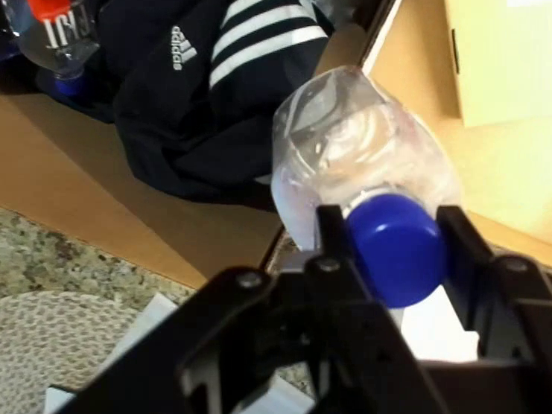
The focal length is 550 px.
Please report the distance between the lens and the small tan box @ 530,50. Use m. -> around 0.493 meters
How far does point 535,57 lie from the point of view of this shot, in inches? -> around 19.5 inches
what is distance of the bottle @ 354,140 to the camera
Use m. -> around 0.189 meters
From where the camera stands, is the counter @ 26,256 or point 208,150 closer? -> point 208,150
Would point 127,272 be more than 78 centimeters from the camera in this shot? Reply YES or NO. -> NO
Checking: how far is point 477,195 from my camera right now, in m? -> around 0.594 meters
